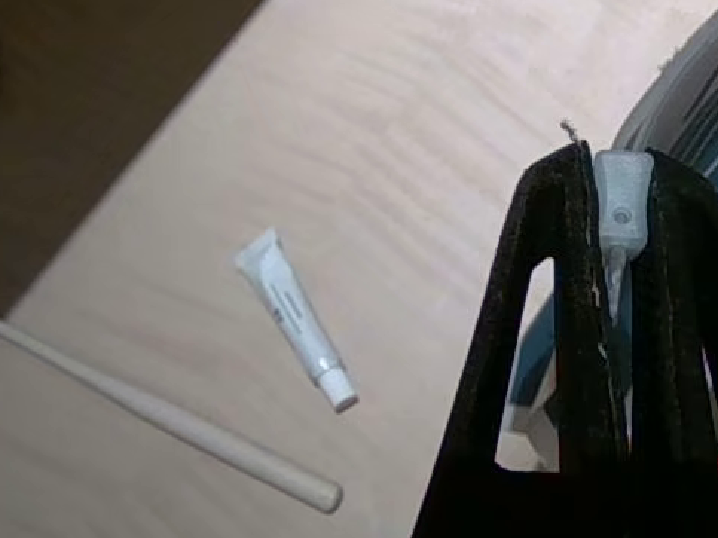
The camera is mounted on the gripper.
What distance is the small white tube near (298, 318) from the camera at?
=> 36.3 cm.
Compute the depth of pixel (45, 265) in camera coordinates.
=> 39.5 cm.
What is the distance between the camera and pixel (182, 43)?
=> 41.8 cm.
Need depth of pixel (290, 76) from the camera.
=> 40.5 cm.
From where this photo was taken, how far away is pixel (367, 317)?
=> 36.9 cm.
Less than 18 cm from the camera: is that where pixel (418, 63) is?
=> No.
quick q: pixel (457, 277) under 19 cm from the cam?
=> No.
